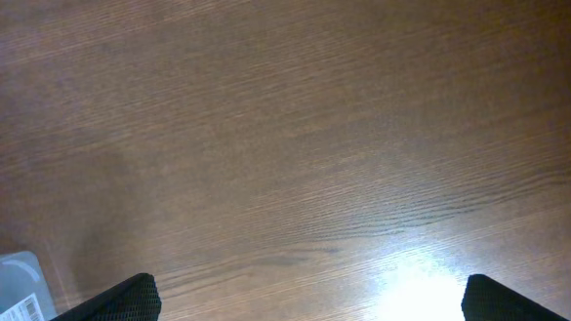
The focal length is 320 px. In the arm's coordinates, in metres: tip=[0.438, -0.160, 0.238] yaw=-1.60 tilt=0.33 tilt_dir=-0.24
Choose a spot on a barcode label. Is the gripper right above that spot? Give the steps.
Barcode label: at (22, 317)
Going straight down, the gripper lands at: (294, 182)
Gap right in the image ≈ -0.258 m
Gap up in the image ≈ -0.124 m
Image right, in the arm's axes = (cos(yaw), sin(yaw)) = (cos(-1.60), sin(-1.60)) = (-0.029, -1.000)
Image up, in the arm's axes = (-sin(yaw), cos(yaw)) = (1.000, -0.029)
Move = gap right × image right + gap up × image up = -0.258 × (-0.029, -1.000) + (-0.124) × (1.000, -0.029) = (-0.117, 0.262) m
Target = tip + move = (0.438, -0.160) + (-0.117, 0.262) = (0.321, 0.102) m
Length of the move = √((-0.117)² + 0.262²) = 0.287 m
Lined up (within 0.02 m)? 0.287 ≥ 0.02, so no
